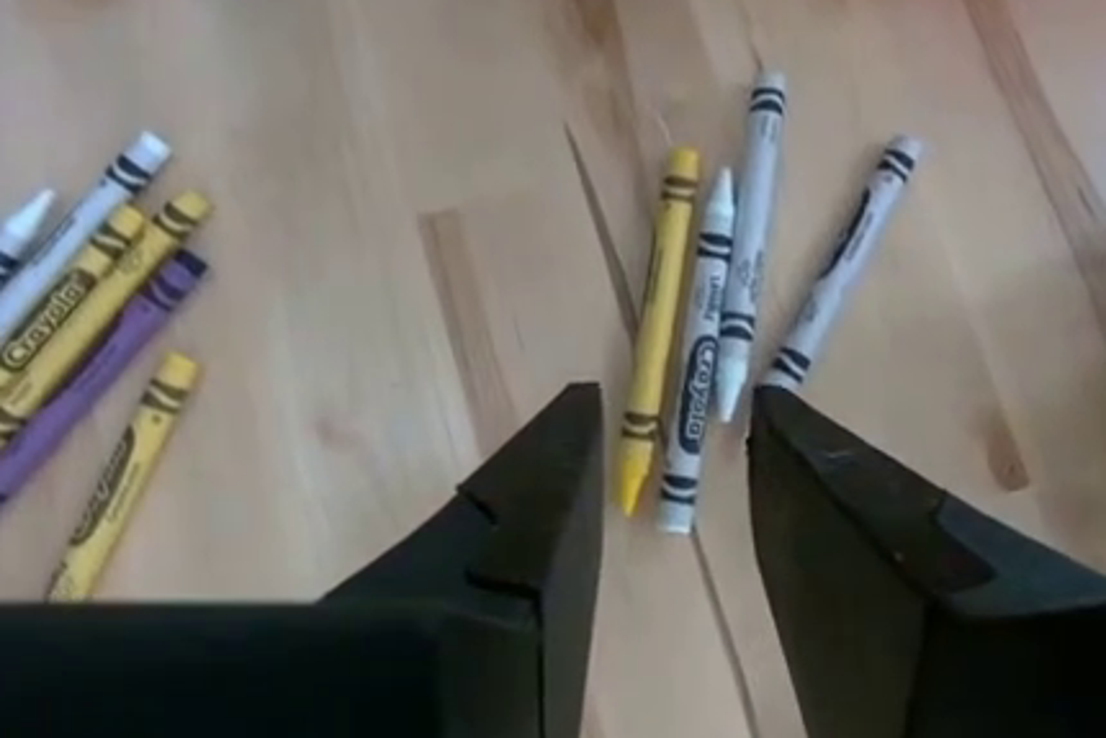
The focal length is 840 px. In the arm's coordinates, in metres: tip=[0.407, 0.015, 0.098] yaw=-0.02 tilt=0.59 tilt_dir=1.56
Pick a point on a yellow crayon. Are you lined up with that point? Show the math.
Yellow crayon: at (644, 412)
Going straight down, the gripper lands at: (659, 458)
Gap right in the picture ≈ -0.004 m
Gap up in the picture ≈ 0.011 m
Picture right, in the arm's axes = (cos(yaw), sin(yaw)) = (cos(-0.02), sin(-0.02)) = (1.000, -0.020)
Picture up, in the arm's axes = (-sin(yaw), cos(yaw)) = (0.020, 1.000)
Move = gap right · picture right + gap up · picture up = -0.004 · (1.000, -0.020) + 0.011 · (0.020, 1.000) = (-0.004, 0.011) m
Goal = tip + move = (0.407, 0.015) + (-0.004, 0.011) = (0.403, 0.026) m
Length of the move = √((-0.004)² + 0.011²) = 0.012 m
Lined up (within 0.02 m)? 0.012 < 0.02, so yes
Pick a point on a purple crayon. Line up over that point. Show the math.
Purple crayon: at (168, 286)
Going straight down, the gripper lands at: (659, 458)
Gap right in the picture ≈ -0.120 m
Gap up in the picture ≈ 0.041 m
Picture right, in the arm's axes = (cos(yaw), sin(yaw)) = (cos(-0.02), sin(-0.02)) = (1.000, -0.020)
Picture up, in the arm's axes = (-sin(yaw), cos(yaw)) = (0.020, 1.000)
Move = gap right · picture right + gap up · picture up = -0.120 · (1.000, -0.020) + 0.041 · (0.020, 1.000) = (-0.119, 0.043) m
Goal = tip + move = (0.407, 0.015) + (-0.119, 0.043) = (0.288, 0.058) m
Length of the move = √((-0.119)² + 0.043²) = 0.127 m
Lined up before moving (within 0.02 m)? 0.127 ≥ 0.02, so no
